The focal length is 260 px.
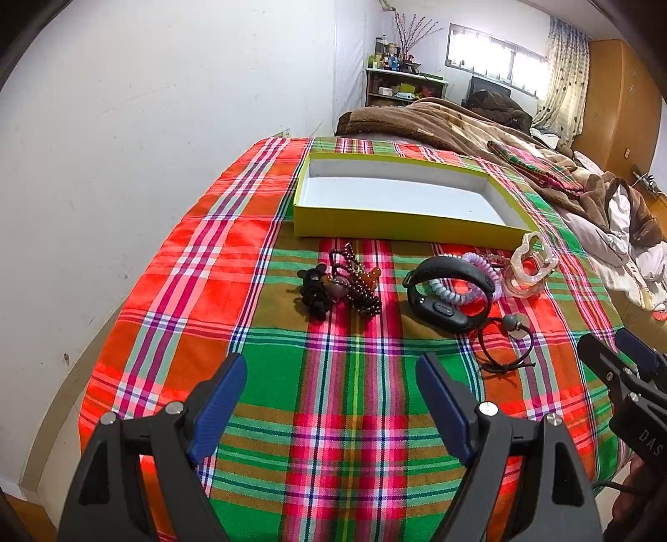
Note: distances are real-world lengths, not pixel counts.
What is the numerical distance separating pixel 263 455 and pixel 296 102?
5.074 feet

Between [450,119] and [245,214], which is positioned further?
[450,119]

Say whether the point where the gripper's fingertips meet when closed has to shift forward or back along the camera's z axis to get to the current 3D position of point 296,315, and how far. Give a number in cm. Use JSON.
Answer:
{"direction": "forward", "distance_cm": 5.4}

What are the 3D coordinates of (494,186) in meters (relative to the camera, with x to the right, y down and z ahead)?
(0.246, -0.150, 0.303)

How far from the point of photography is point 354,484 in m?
0.11

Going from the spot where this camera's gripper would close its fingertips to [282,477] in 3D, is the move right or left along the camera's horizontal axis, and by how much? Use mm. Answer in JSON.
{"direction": "left", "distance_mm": 25}

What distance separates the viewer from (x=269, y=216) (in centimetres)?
26.7

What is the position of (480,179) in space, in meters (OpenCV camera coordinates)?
(0.235, -0.167, 0.325)

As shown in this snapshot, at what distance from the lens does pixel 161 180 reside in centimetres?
69.3

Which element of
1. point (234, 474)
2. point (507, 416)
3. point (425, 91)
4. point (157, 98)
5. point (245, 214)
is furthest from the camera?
point (425, 91)

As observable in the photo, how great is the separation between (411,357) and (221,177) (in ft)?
1.16

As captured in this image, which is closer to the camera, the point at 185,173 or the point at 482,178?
the point at 482,178

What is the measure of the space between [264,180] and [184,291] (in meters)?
0.20

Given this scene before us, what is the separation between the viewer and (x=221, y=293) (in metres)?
0.20

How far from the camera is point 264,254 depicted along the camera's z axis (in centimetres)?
22.4

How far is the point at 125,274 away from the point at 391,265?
0.89 m

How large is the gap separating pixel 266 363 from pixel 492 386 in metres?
0.15

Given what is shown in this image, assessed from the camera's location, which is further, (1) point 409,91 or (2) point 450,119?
(1) point 409,91

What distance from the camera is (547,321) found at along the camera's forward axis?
6.96 inches

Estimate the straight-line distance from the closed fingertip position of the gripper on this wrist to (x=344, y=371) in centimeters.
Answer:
3.2

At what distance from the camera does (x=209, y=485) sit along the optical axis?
10.1 cm

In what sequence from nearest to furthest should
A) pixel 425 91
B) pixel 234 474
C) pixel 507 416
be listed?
pixel 507 416 → pixel 234 474 → pixel 425 91

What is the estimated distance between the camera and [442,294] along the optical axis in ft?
0.63

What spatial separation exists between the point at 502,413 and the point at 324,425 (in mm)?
98

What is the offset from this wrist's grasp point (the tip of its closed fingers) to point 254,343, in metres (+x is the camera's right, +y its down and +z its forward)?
(-0.051, 0.004, 0.037)

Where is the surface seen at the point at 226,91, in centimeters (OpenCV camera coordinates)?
(-41.0, -77.9, 74.3)

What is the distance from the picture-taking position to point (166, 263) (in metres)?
0.22
